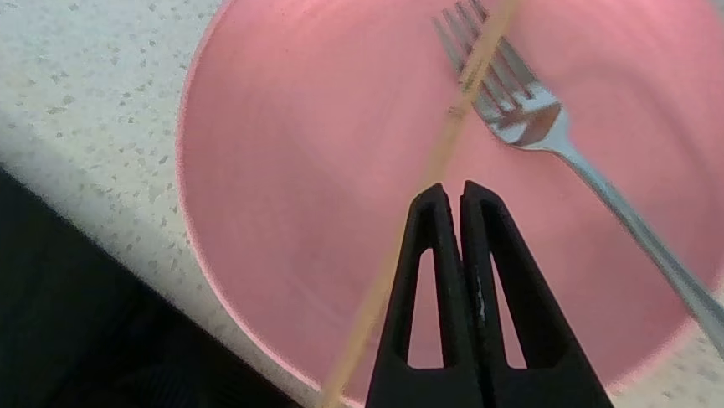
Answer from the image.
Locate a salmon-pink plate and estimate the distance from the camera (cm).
(336, 178), 20.9 centimeters
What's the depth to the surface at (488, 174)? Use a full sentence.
In this image, the depth of the surface at (488, 174) is roughly 20.0 centimeters.
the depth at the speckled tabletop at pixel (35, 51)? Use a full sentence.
The camera sees the speckled tabletop at pixel (35, 51) at a depth of 24.6 centimeters.
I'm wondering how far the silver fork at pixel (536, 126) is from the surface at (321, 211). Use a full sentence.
Measured point to point, the surface at (321, 211) and the silver fork at pixel (536, 126) are 8.5 centimeters apart.
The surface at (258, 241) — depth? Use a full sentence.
From where the picture was taken, the surface at (258, 241) is about 19.9 centimeters away.
